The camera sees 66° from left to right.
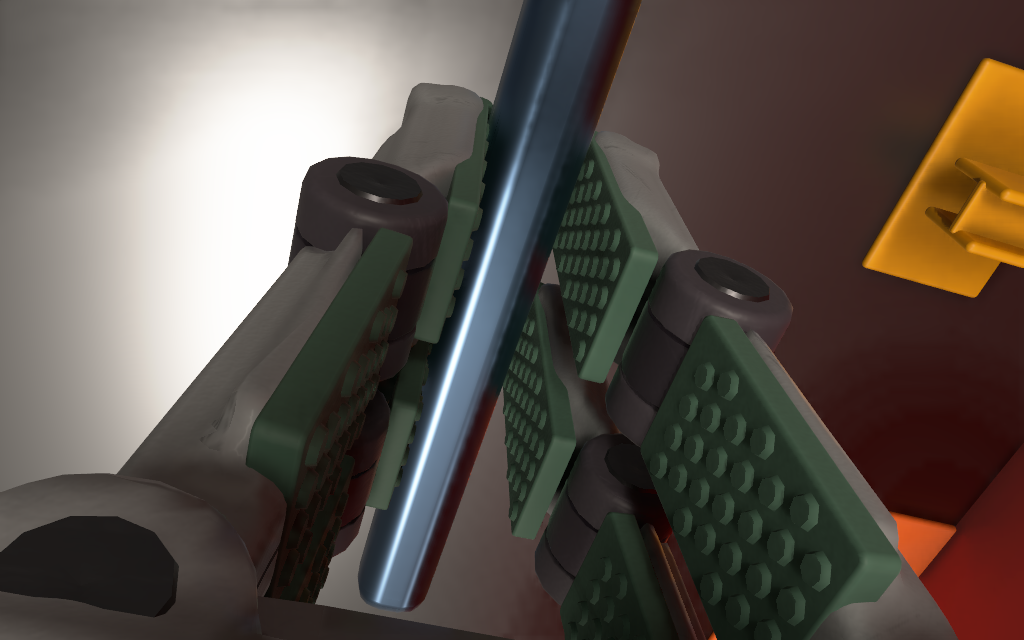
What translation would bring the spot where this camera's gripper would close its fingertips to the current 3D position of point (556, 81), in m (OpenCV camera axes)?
(0.009, -0.029, -0.015)

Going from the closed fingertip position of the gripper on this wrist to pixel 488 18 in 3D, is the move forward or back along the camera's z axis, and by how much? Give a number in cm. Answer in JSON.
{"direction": "forward", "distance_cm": 12.2}

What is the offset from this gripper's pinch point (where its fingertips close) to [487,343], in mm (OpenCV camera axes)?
(-2, 9, 7)

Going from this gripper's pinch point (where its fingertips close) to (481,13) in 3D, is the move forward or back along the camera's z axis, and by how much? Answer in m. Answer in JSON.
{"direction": "forward", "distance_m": 0.121}

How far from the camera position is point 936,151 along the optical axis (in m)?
0.274

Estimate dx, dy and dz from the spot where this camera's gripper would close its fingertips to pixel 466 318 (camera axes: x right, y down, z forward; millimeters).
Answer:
(-5, 4, 5)

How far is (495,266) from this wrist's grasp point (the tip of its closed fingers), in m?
0.004

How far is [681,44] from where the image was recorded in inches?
10.11

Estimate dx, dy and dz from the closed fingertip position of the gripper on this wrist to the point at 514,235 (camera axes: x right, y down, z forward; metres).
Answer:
(0.003, -0.009, -0.003)

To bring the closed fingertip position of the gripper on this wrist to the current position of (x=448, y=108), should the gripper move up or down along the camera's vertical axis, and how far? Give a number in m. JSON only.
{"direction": "up", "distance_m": 0.026}

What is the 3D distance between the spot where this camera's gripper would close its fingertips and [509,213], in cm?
1.3

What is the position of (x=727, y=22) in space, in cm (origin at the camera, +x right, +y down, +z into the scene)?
(6.9, -9.5, 25.4)

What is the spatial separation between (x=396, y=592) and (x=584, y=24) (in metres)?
0.120

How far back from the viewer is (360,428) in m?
0.079

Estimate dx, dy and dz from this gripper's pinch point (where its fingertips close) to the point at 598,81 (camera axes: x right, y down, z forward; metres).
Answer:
(0.015, -0.030, -0.014)

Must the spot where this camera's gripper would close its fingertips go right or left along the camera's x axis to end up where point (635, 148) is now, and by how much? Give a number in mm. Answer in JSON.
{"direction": "right", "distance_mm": 22}

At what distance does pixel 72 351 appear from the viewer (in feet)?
1.023

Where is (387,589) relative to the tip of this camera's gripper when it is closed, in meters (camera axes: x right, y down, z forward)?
(-0.024, 0.062, 0.039)
